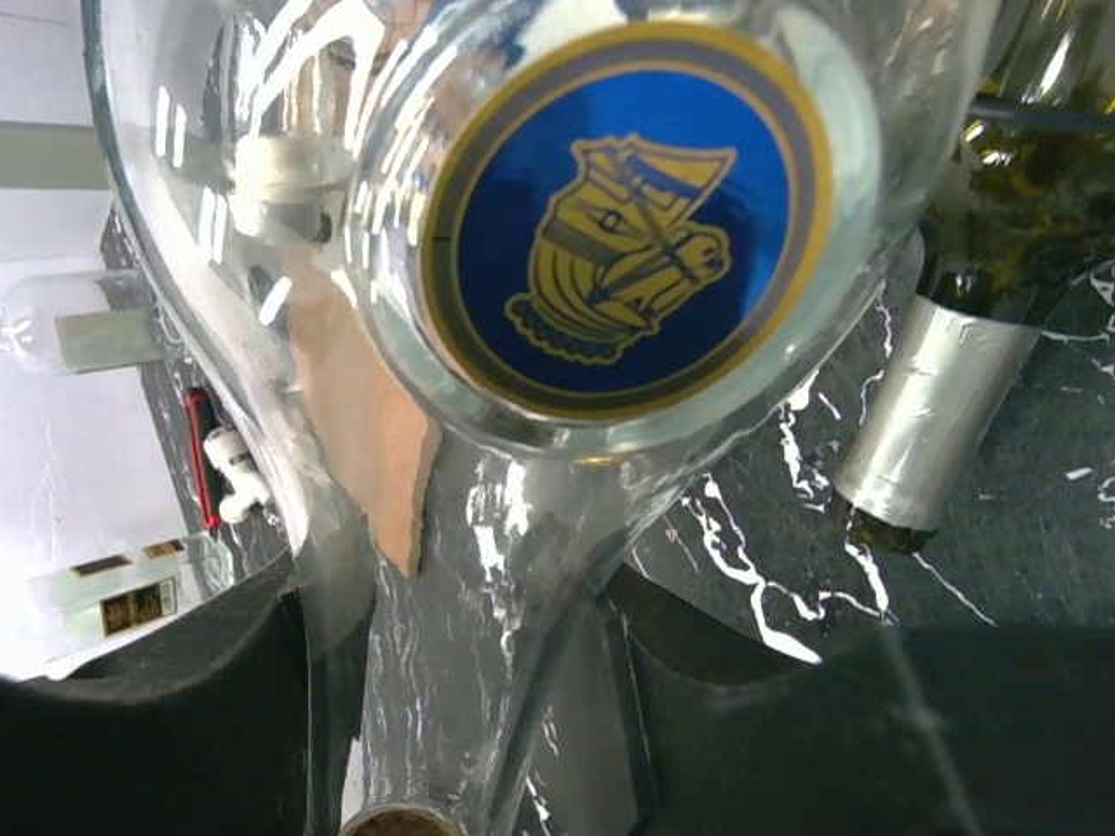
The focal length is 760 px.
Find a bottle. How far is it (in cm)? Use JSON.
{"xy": [74, 326], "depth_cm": 69.6}
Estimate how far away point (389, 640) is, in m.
0.10
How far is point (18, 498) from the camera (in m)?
0.87
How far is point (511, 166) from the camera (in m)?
0.06
